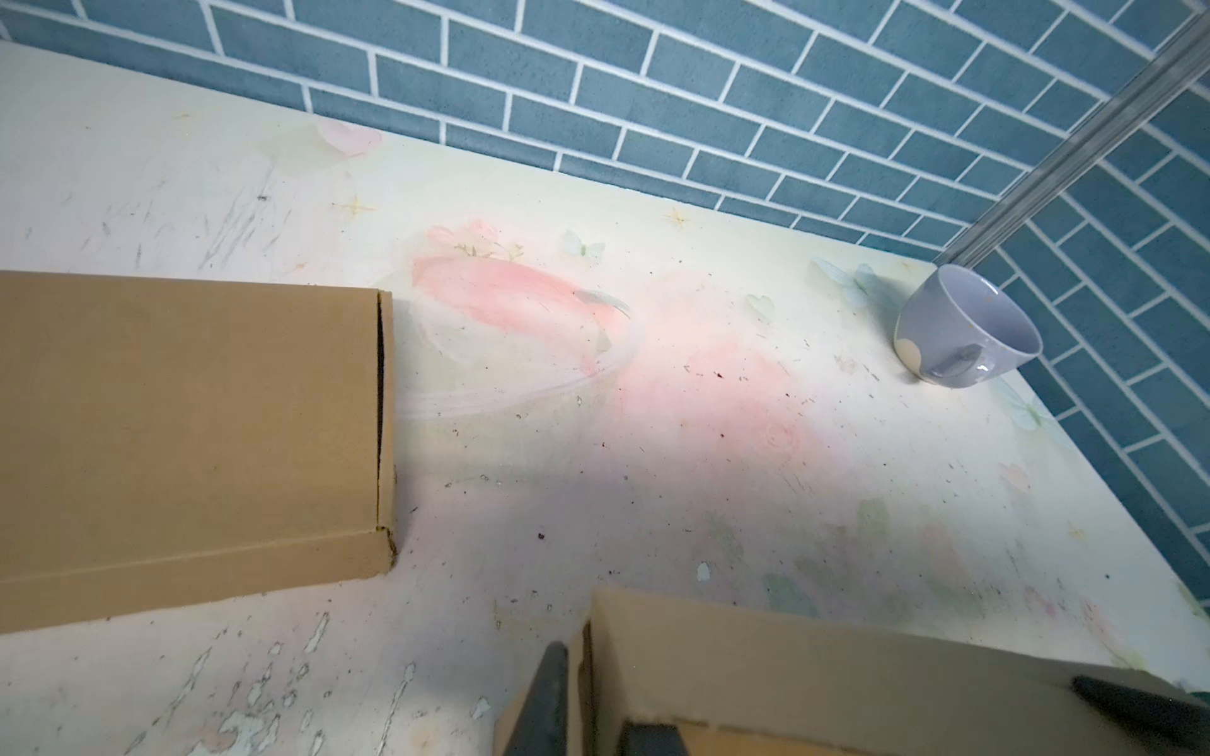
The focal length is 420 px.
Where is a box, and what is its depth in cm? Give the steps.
Position in the image: (199, 470)
Opposite edges: (197, 281), (197, 601)
Span in the image = 601 - 281 = 320 px
Actual span: about 15.1 cm
Distance = focal length * actual span / span in the image = 420 * 15.1 / 320 = 19.8 cm
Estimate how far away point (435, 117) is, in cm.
43.9
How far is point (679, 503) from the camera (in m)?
0.293
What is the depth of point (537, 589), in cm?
23.7
